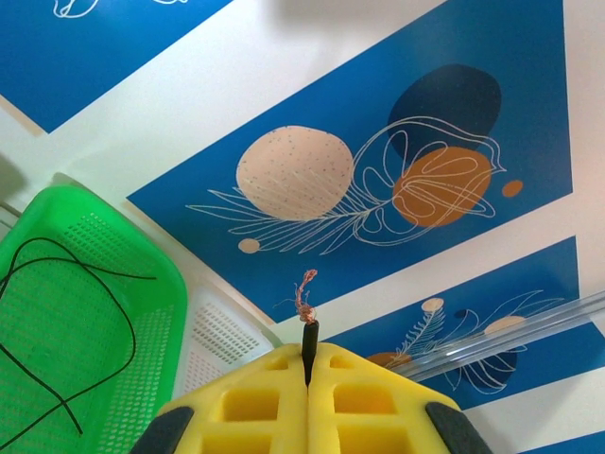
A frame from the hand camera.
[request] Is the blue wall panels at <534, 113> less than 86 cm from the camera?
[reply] Yes.
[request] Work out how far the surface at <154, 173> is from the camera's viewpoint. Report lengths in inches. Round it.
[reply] 21 in.
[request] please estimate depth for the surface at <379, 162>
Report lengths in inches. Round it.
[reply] 22 in.
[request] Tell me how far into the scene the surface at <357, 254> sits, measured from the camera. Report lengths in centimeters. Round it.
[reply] 68 cm.
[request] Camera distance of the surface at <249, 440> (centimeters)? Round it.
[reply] 6 cm.
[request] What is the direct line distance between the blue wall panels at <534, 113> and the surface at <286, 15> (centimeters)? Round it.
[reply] 38 cm.
